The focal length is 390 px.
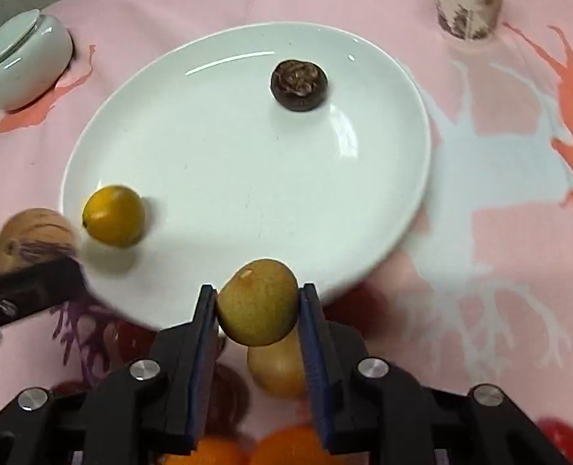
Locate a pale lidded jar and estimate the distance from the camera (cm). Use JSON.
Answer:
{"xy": [22, 61], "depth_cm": 33.2}

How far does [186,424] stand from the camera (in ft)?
0.230

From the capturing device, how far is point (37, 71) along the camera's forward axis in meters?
0.353

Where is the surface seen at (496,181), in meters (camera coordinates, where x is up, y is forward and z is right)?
(0.030, 0.217, 0.133)

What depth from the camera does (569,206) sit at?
0.636ft

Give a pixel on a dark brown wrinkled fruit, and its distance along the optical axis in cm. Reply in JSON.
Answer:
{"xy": [299, 83], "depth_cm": 25.7}

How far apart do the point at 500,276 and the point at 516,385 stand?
0.204 ft

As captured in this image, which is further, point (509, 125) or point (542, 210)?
point (509, 125)

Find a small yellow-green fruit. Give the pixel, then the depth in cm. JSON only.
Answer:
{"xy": [257, 302], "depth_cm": 11.0}

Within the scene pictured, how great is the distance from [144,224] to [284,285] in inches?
6.60

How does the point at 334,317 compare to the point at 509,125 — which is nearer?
the point at 334,317

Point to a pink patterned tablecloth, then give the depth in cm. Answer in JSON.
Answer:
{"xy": [547, 229], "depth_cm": 19.4}

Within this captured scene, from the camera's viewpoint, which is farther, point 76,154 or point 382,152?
point 76,154

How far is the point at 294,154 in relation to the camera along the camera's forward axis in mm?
255

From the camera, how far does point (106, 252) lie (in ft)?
0.776

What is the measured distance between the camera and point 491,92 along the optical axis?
245 mm

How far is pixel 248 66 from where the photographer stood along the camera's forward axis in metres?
0.297

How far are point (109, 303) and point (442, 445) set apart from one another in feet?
0.591

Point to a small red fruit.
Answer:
[561, 437]

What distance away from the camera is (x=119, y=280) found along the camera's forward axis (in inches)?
8.66

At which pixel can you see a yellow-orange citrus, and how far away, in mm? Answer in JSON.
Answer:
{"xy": [114, 214], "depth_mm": 218}

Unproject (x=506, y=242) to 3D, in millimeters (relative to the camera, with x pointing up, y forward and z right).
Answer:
(-8, 200, 129)

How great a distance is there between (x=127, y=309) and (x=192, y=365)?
0.416 feet
